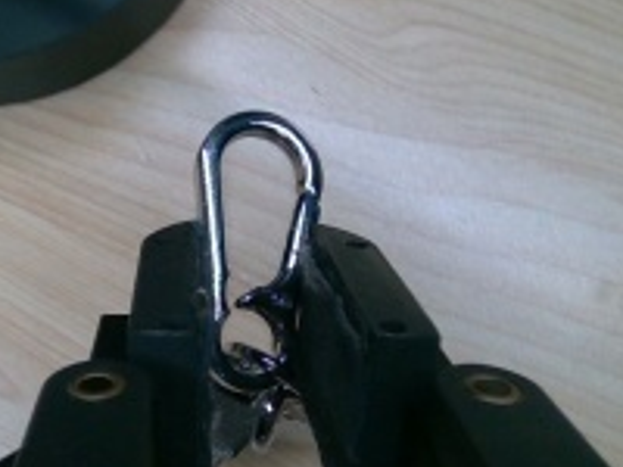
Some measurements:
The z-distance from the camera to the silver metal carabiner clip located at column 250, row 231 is 8.0 inches.
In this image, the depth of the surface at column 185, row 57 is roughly 8.3 inches.
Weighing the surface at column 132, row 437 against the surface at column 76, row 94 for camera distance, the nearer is the surface at column 132, row 437.
